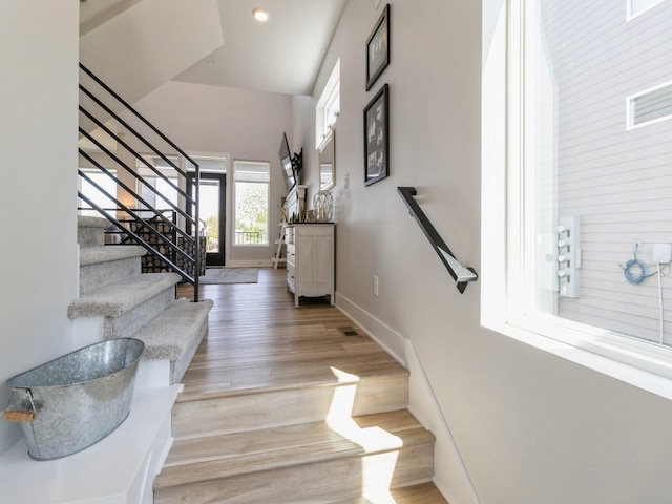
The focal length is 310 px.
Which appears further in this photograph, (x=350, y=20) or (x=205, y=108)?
(x=205, y=108)

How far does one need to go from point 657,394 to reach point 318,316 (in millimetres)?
2270

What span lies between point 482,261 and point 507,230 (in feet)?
0.47

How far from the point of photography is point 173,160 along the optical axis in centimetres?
689

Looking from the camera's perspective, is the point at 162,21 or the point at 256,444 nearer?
the point at 256,444

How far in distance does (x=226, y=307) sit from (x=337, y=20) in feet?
9.93

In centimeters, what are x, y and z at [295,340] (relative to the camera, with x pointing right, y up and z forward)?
(-27, -60, 206)

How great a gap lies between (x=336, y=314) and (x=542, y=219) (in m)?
2.02

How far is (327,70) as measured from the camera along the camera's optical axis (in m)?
3.52

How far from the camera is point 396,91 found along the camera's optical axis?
5.95 feet

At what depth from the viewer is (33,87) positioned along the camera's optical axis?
1.06 metres

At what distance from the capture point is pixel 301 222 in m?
3.47

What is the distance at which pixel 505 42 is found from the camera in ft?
3.56

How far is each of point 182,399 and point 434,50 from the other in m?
1.89

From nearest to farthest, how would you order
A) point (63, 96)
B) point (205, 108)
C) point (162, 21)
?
point (63, 96) → point (162, 21) → point (205, 108)

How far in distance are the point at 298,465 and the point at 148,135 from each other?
7.43 metres

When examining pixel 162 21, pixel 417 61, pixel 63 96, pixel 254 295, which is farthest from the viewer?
pixel 254 295

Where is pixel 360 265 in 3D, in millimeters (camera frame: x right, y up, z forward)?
(200, -106, 2479)

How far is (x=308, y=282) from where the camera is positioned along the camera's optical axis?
3.12 m

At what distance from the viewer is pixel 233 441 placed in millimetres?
1268

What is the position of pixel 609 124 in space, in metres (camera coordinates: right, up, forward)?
(0.72, 0.34, 0.81)

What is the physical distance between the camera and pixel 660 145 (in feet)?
2.27
